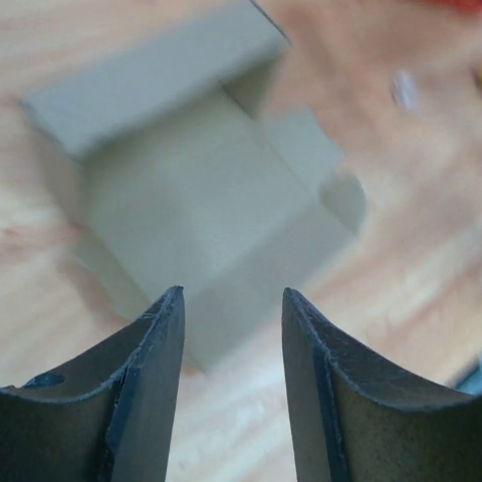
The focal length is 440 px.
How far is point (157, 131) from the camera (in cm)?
35.5
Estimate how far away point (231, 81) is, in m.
0.38
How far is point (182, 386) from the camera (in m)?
0.31
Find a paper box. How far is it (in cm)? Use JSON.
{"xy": [206, 195], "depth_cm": 35.3}
